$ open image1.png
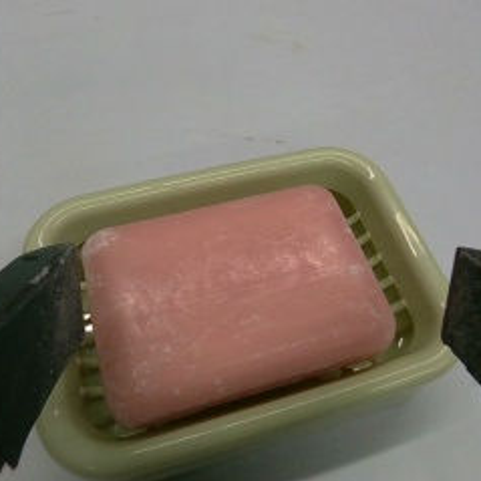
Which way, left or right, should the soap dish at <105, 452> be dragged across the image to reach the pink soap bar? right
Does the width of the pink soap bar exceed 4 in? no
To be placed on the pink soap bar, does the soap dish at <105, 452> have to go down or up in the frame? up
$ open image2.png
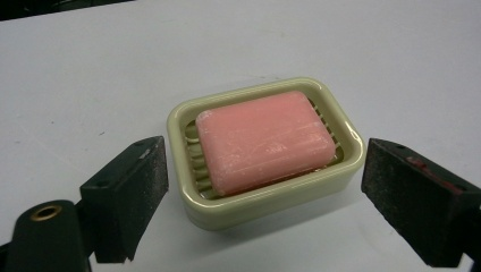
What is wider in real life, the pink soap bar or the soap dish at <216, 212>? the soap dish
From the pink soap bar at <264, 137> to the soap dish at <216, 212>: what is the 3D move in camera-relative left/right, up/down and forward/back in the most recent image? 1.1 in to the left / 1.6 in down / 0.4 in back
